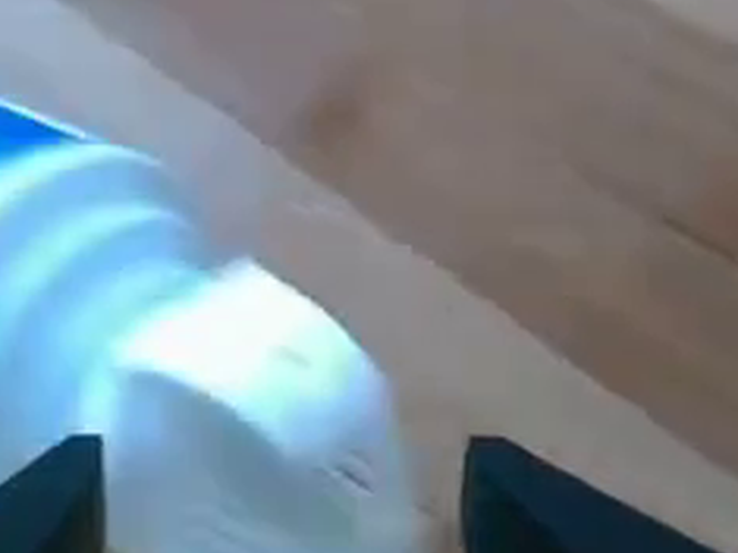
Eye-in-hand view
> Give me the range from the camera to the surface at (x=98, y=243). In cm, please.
14.1 cm
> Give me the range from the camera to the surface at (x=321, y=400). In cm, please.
12.5 cm
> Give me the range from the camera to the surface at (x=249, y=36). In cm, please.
16.0 cm
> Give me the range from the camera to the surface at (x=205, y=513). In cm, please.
12.8 cm
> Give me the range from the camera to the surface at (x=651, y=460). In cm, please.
13.8 cm
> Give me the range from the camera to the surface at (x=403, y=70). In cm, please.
14.5 cm
